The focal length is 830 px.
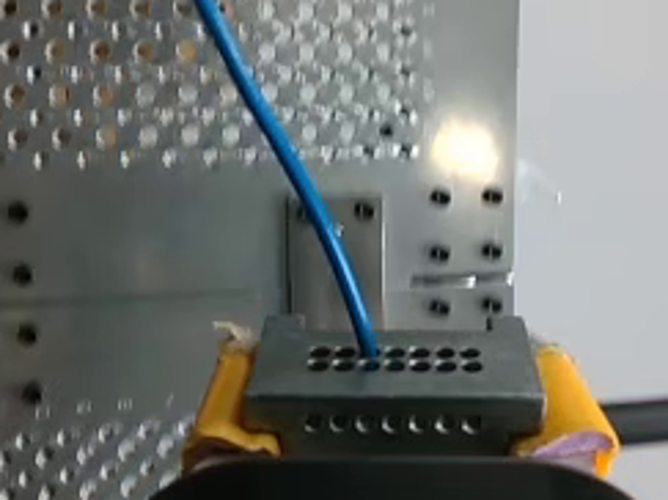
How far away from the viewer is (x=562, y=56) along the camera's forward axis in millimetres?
440

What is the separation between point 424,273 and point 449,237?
0.02 metres

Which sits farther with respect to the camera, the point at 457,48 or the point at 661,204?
the point at 661,204

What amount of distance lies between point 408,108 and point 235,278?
12.7cm

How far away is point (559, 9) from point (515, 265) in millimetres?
140

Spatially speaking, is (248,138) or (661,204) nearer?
(248,138)

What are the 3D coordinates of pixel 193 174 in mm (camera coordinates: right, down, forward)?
(-70, -38, 422)

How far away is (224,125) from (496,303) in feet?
0.57

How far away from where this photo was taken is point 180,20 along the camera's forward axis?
40.8 cm

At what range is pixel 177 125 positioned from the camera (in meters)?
0.42

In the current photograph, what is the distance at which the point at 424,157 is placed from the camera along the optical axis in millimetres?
436

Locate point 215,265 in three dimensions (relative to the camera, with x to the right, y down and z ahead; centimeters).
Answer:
(-6.1, 0.8, 43.1)

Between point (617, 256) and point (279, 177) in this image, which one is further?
point (617, 256)

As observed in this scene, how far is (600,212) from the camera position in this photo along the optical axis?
1.502ft

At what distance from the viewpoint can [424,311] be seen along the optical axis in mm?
449

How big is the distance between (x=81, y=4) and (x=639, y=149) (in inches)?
11.84

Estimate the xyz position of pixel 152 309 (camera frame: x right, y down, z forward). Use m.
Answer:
(-0.092, 0.030, 0.430)

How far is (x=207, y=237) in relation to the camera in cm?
42.8

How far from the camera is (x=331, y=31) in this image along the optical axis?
42.0cm

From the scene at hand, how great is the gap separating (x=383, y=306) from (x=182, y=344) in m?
0.11

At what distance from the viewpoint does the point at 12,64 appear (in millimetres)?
402
